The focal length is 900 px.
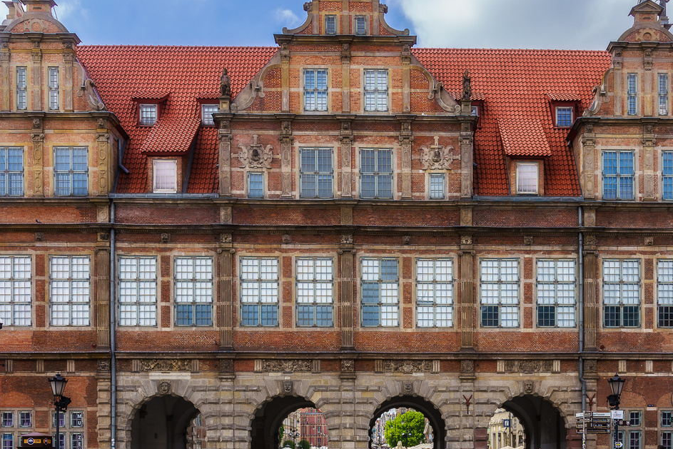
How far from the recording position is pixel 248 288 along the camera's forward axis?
3614 centimetres

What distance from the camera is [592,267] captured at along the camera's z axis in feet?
119

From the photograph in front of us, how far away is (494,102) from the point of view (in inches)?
1603

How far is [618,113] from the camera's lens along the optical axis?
3739 cm

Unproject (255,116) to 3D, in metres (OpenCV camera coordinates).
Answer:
(-3.24, -4.32, 36.64)

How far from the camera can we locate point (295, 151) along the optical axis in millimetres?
36757

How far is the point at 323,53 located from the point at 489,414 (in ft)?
52.5

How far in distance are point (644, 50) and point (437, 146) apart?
9466 millimetres

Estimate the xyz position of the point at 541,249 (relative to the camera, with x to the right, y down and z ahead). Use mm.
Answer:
(8301, 1017, 36645)

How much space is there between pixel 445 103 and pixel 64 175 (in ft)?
51.5

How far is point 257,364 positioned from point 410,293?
22.0 feet

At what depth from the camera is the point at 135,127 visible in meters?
39.7

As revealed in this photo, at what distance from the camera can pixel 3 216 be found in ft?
119

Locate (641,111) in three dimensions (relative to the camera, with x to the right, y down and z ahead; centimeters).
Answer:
(1253, -463, 3746)

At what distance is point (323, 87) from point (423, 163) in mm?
5136

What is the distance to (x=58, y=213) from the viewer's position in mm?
36296

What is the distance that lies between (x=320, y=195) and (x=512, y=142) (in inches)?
331

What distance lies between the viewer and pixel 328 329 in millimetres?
36022
